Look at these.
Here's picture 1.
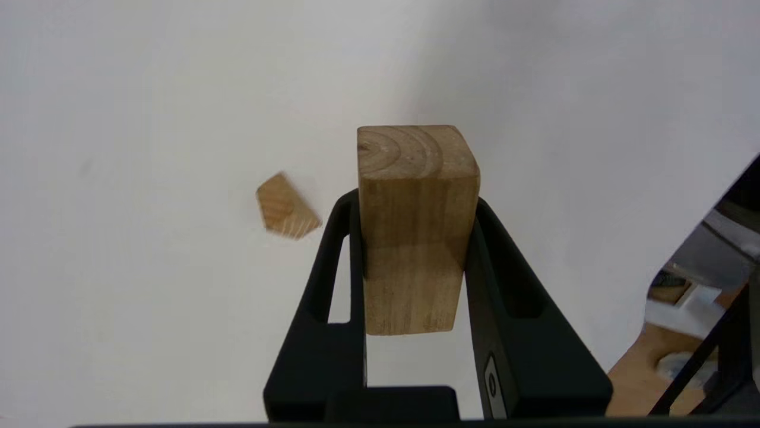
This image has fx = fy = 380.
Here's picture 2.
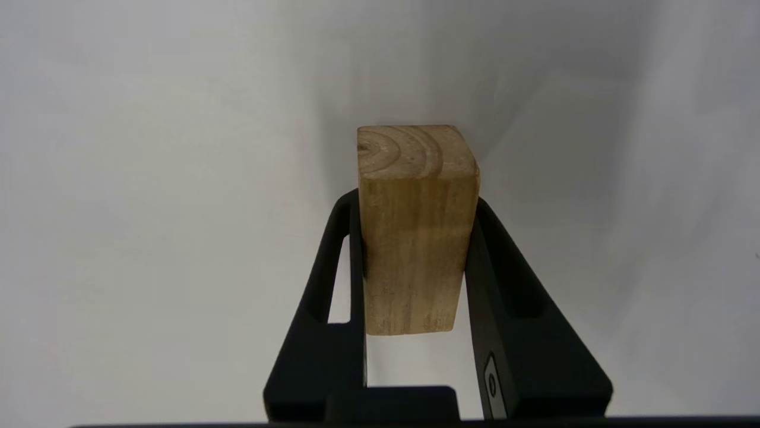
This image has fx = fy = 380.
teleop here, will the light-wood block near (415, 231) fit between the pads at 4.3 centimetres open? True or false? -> true
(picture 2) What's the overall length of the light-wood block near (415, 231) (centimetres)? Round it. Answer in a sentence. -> It's 6 centimetres long.
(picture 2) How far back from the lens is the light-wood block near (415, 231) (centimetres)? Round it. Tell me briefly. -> 10 centimetres or so.
